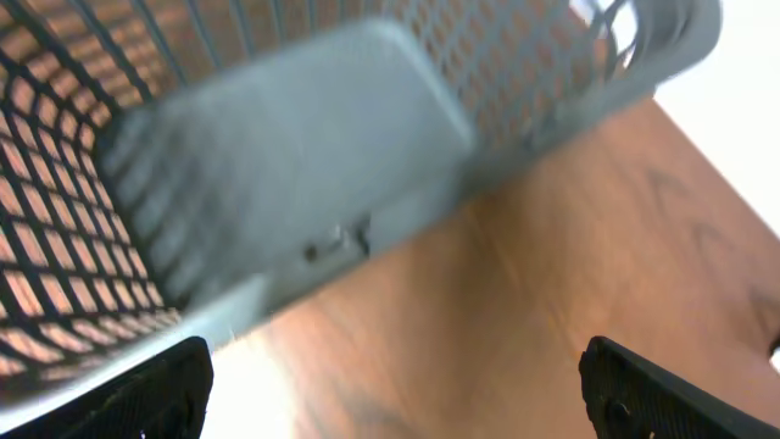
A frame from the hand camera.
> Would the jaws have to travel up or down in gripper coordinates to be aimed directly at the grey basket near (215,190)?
down
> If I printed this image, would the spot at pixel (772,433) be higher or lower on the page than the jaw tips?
lower
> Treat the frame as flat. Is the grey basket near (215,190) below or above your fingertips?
above
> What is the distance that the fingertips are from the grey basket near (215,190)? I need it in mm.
roughly 367 mm
